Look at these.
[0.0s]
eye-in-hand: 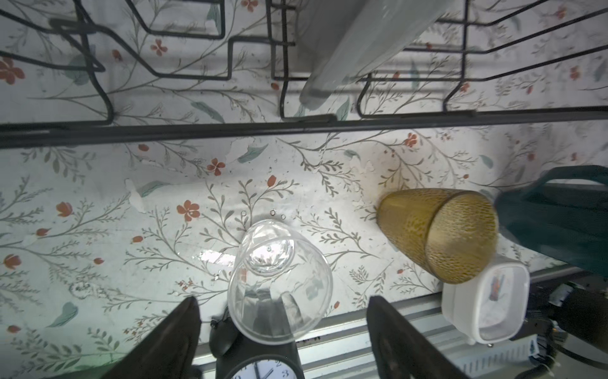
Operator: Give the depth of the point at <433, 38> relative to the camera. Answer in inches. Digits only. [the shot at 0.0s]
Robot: 8.8
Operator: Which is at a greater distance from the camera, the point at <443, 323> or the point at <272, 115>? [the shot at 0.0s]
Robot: point at <443, 323>
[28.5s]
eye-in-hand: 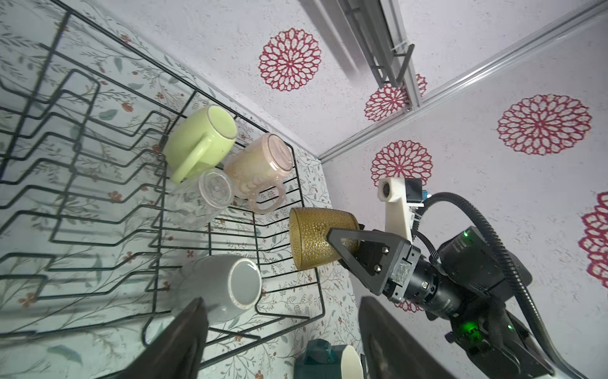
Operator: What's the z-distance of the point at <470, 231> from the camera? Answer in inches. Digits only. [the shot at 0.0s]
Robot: 7.4
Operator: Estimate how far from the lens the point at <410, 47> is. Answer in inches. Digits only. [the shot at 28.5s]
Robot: 20.7
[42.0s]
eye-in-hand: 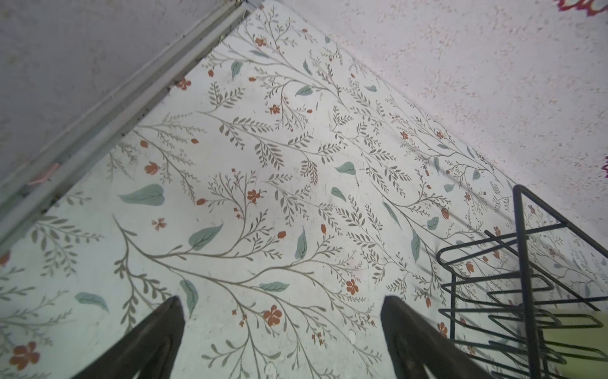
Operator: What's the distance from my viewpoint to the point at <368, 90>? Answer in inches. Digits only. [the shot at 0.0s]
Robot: 8.5
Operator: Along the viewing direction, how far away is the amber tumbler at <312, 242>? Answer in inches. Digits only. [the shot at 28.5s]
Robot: 9.4
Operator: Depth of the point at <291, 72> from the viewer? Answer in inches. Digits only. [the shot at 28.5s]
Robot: 22.9
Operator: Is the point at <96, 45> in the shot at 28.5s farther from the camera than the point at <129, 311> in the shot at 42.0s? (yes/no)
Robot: Yes
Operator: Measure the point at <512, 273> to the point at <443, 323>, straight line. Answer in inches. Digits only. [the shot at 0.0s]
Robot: 3.9
